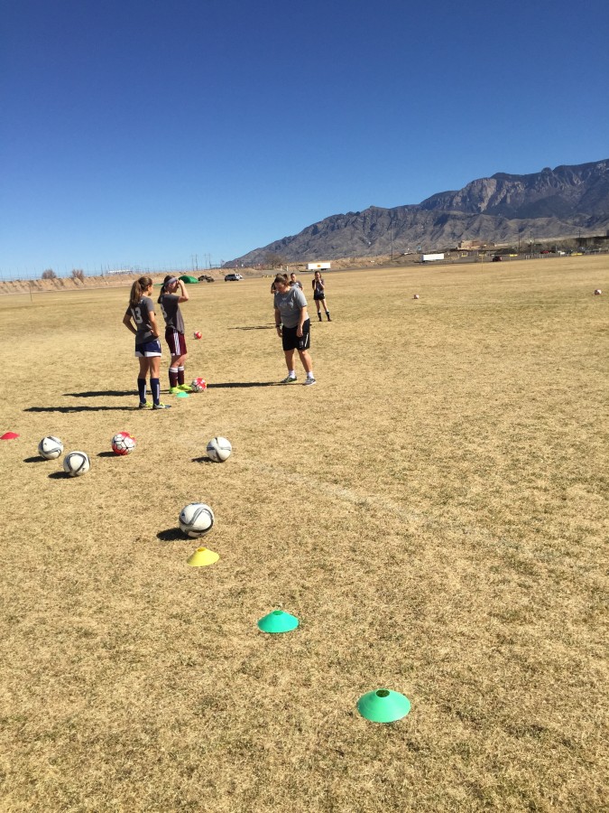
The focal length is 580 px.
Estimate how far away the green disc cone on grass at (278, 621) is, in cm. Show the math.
Endpoints: (257, 624), (299, 624)
Real span ≈ 28.4 cm
Apparent span = 299 - 257 = 42 px
Distance = focal length * real span / apparent span = 580 * 28.4 / 42 = 392.2 cm
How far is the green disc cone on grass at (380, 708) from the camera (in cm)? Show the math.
Endpoints: (356, 705), (411, 705)
Real span ≈ 29.6 cm
Apparent span = 411 - 356 = 55 px
Distance = focal length * real span / apparent span = 580 * 29.6 / 55 = 312.1 cm
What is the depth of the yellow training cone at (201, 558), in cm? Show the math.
Endpoints: (188, 559), (219, 559)
Real span ≈ 26.3 cm
Apparent span = 219 - 188 = 31 px
Distance = focal length * real span / apparent span = 580 * 26.3 / 31 = 492.1 cm
